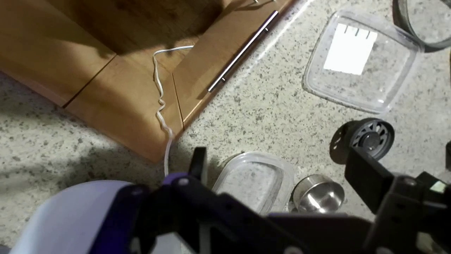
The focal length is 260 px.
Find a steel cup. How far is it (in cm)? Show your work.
Pixel: (319, 194)
Edges: (291, 194), (344, 193)
Span in the image = √((344 − 291)² + (194 − 193)²) = 53 px
True span ≈ 11.4 cm
Distance = focal length × true span / span in the image = 260 × 11.4 / 53 = 55.9 cm
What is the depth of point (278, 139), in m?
0.524
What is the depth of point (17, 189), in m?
0.436
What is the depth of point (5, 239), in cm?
46.6
